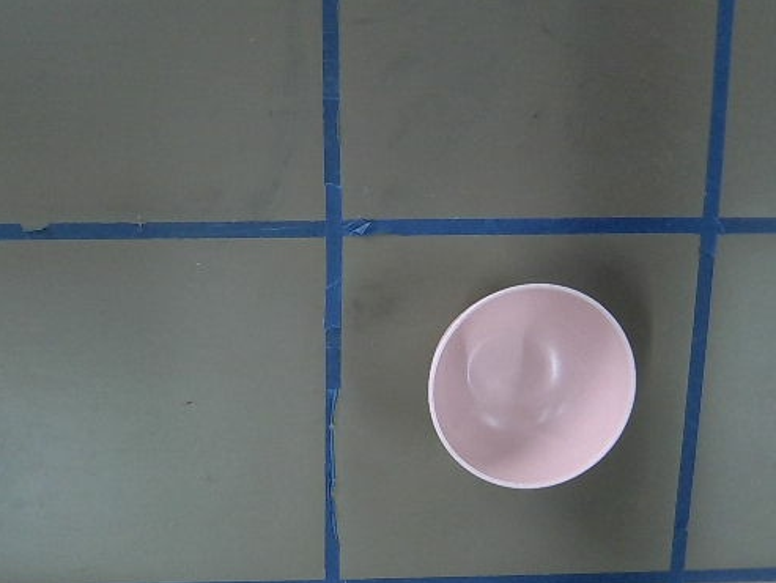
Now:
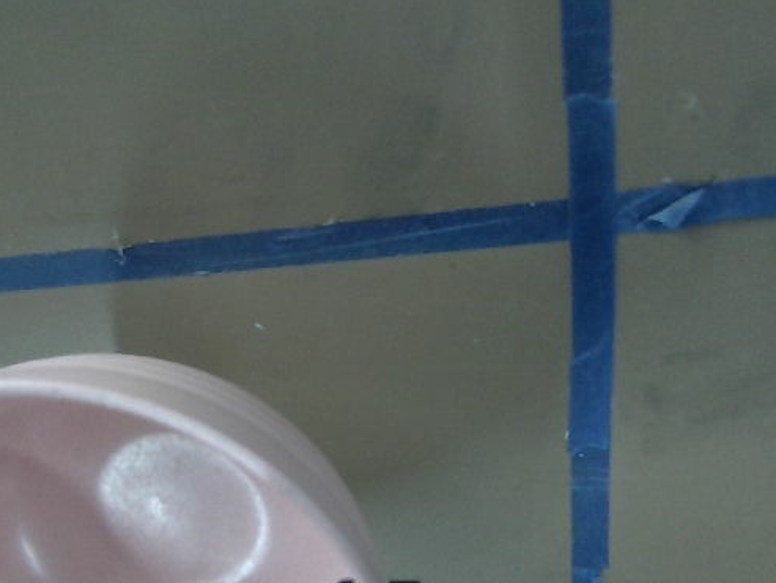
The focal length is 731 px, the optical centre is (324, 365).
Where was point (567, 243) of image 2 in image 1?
[324, 238]
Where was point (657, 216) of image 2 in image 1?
[356, 230]
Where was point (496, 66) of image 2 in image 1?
[301, 170]
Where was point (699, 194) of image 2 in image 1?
[369, 223]
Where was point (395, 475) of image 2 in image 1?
[251, 338]
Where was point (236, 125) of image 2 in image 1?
[201, 178]
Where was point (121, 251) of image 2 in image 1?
[141, 225]
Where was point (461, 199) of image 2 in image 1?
[287, 216]
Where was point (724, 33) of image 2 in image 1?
[376, 169]
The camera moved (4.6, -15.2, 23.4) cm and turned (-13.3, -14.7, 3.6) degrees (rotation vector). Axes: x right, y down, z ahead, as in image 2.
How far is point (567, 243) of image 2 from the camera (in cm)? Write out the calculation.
Match in image 1: (324, 238)
Lens distortion: small
Without the rotation = (324, 238) rotated by (13.3, 14.7, -3.6) degrees = (509, 38)
Disparity in y = 38 - 243 = -205 px
Pixels from centre = 38 - 365 = -327 px
Depth = (focal length * move down - pixels from centre * move ahead) / disparity = (731 * (-15.2) - (-327) * 23.4) / (-205) = (-11111.2 - (-7651.8)) / (-205) = -3459.4 / (-205) = 16.9 cm
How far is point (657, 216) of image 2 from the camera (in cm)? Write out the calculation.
Match in image 1: (356, 230)
Lens distortion: small
Without the rotation = (356, 230) rotated by (13.3, 14.7, -3.6) degrees = (546, 23)
Disparity in y = 23 - 216 = -193 px
Pixels from centre = 23 - 365 = -342 px
Depth = (focal length * move down - pixels from centre * move ahead) / disparity = (731 * (-15.2) - (-342) * 23.4) / (-193) = (-11111.2 - (-8002.8)) / (-193) = -3108.4 / (-193) = 16.1 cm
